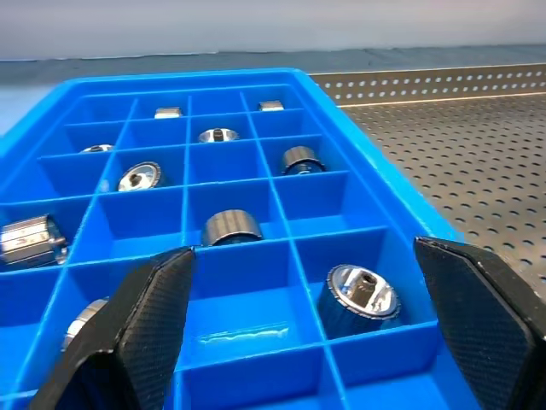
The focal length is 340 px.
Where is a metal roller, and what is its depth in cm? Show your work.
Position in the image: (230, 226)
Edges: (203, 229), (258, 224)
Apparent size = sqrt((258 - 203)**2 + (229 - 224)**2) = 55 px
Actual size ~ 2.9 cm
Distance from the camera = focal length * actual size / apparent size = 340 * 2.9 / 55 = 17.9 cm
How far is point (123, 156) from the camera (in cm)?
23.7
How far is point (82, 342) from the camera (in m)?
0.060
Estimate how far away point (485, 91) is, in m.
0.458
